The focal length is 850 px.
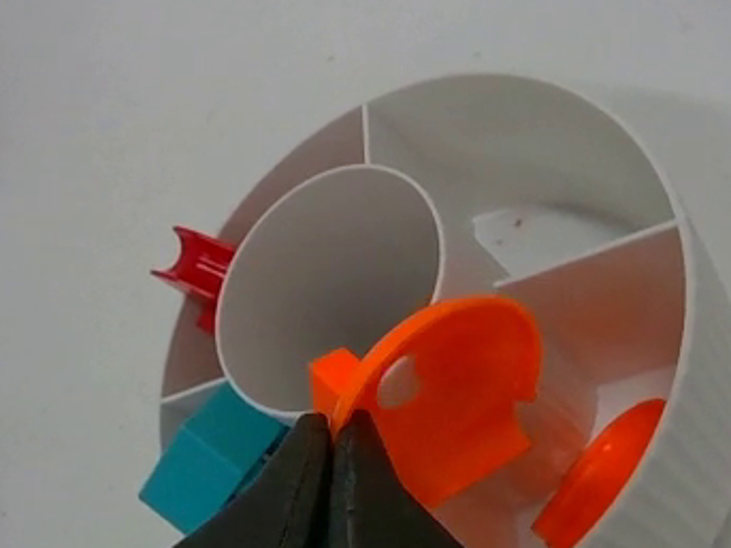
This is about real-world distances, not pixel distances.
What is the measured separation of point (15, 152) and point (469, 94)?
43.4 cm

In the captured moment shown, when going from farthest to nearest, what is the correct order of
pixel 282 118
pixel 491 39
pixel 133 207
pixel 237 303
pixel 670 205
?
pixel 133 207 → pixel 282 118 → pixel 491 39 → pixel 237 303 → pixel 670 205

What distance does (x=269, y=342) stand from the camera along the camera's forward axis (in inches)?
8.31

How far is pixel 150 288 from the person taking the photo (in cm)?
42.3

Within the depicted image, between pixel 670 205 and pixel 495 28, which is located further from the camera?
pixel 495 28

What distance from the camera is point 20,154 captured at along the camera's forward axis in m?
0.568

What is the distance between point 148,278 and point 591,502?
279mm

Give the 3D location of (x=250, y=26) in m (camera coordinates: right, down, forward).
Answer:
(-0.064, -0.137, 0.477)

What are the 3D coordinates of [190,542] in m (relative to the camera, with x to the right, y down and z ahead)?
(-0.019, 0.028, 0.088)

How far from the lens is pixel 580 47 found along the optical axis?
0.336 m

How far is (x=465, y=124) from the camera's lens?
0.243 m

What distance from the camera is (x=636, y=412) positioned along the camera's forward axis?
8.26 inches

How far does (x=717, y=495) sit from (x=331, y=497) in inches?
5.05

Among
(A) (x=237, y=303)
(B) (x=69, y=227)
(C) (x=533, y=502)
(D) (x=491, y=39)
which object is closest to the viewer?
(A) (x=237, y=303)

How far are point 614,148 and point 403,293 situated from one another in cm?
6.8

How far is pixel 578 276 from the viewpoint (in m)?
0.185

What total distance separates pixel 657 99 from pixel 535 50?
0.205 ft

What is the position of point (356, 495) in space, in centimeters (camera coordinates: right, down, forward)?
(-0.1, 2.7, 10.0)

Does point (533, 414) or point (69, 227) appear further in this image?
point (69, 227)

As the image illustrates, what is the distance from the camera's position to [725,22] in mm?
304

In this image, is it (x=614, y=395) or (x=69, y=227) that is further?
(x=69, y=227)

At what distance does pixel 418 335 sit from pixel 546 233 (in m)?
0.140

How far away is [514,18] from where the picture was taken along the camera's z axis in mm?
363
